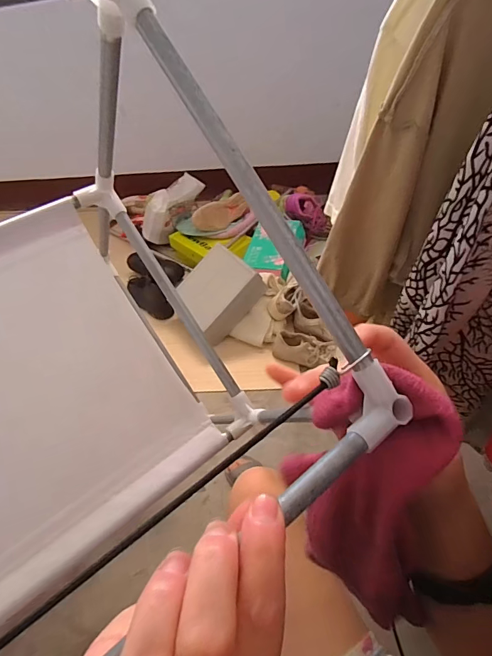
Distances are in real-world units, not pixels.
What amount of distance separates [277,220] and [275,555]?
15.3cm

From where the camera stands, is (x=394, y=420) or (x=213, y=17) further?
(x=213, y=17)

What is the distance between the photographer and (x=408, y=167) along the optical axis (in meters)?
0.420

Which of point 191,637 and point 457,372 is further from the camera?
point 457,372

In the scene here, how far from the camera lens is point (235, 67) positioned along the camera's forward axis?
1860 millimetres

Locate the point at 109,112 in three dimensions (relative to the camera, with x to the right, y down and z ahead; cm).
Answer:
(-9.9, -15.6, 29.3)

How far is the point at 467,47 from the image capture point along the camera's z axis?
355mm

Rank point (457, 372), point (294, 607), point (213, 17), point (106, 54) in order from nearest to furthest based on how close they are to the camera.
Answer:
point (106, 54) < point (457, 372) < point (294, 607) < point (213, 17)

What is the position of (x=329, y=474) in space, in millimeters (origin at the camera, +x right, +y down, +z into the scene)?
(39, 69, 179)

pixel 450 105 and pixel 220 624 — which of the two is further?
pixel 450 105

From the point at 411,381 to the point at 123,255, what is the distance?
1.681 meters

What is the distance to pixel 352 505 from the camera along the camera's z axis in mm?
240

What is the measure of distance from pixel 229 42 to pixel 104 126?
186.8 centimetres

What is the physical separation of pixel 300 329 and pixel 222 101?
1.244 meters

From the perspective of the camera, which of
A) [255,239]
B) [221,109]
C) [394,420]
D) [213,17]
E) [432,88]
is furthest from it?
[221,109]

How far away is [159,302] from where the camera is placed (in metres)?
1.513

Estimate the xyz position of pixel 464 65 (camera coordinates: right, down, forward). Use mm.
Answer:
(196, -234, 363)

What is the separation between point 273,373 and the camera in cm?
28.6

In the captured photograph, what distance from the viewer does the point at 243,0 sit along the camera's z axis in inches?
68.10

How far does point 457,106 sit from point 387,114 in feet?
0.213

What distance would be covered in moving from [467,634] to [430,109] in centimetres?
47.7

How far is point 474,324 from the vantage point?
425 mm

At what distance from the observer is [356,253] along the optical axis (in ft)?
1.666
